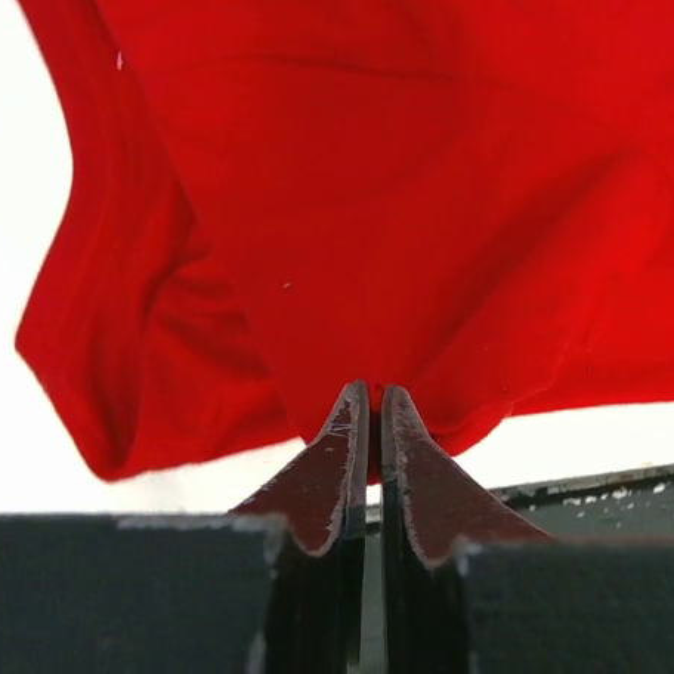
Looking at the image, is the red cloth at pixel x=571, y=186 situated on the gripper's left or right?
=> right
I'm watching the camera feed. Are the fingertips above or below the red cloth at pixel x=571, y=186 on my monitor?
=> below
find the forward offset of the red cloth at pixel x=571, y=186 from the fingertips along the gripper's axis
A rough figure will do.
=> about 0.14 meters
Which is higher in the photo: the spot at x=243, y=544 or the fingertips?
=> the fingertips
